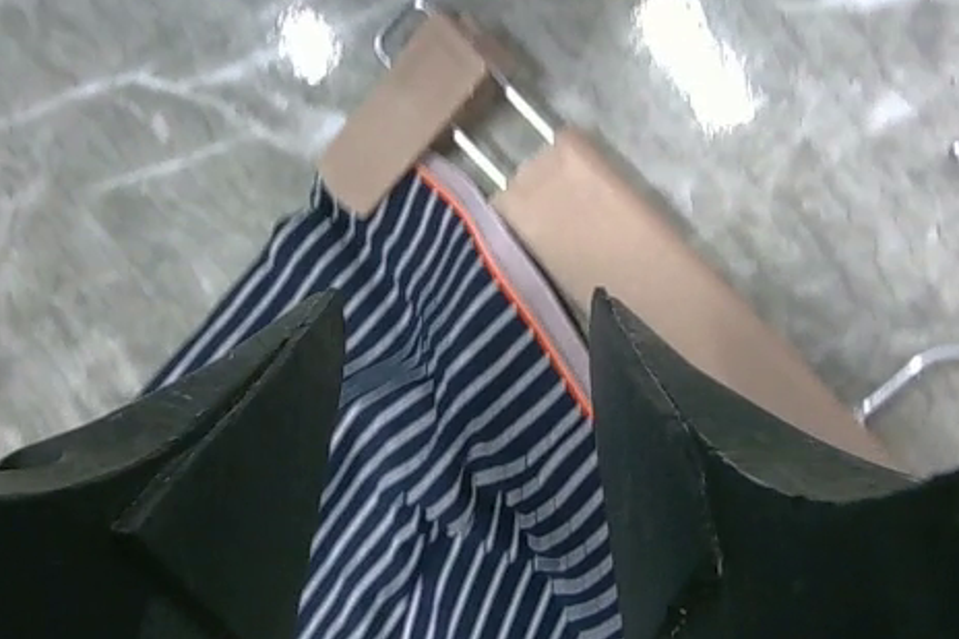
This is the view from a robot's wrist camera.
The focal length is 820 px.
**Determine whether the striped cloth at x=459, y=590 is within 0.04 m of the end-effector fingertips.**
nope

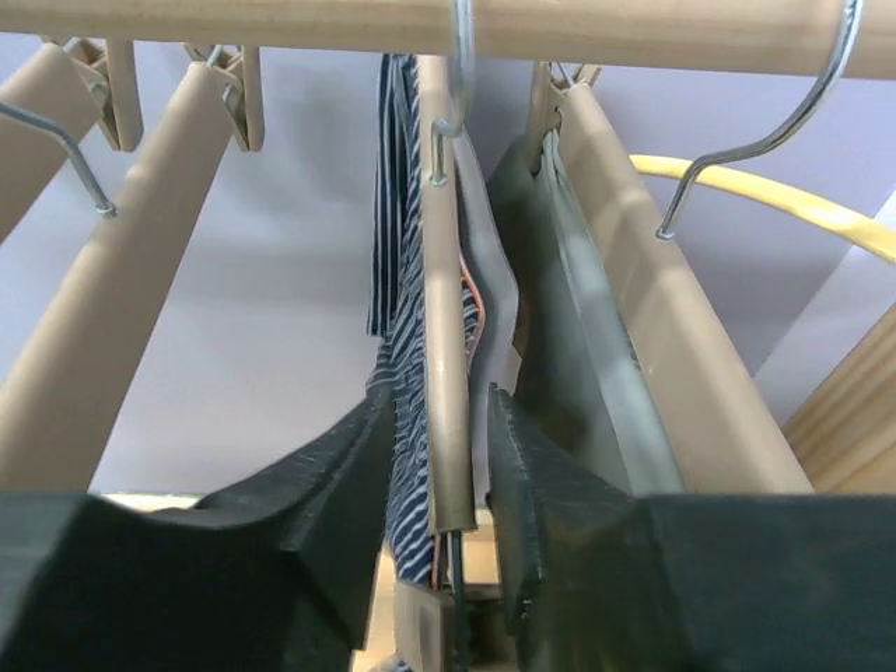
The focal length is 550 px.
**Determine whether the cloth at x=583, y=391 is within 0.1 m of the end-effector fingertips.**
yep

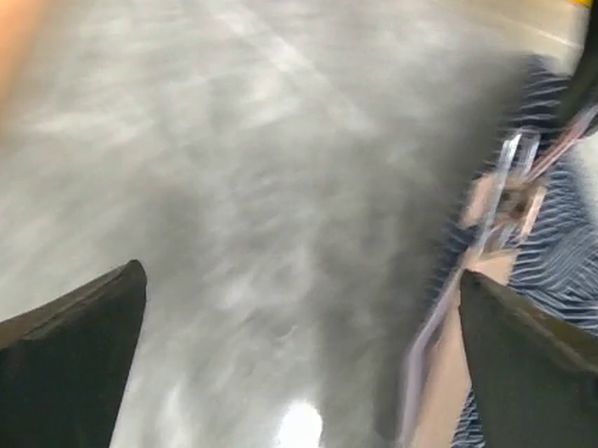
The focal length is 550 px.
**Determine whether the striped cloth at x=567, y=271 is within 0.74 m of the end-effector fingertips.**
yep

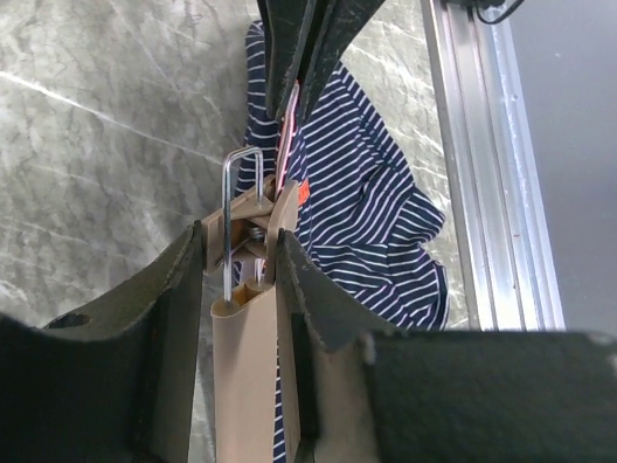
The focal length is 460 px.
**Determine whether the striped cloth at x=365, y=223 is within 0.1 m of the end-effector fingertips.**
nope

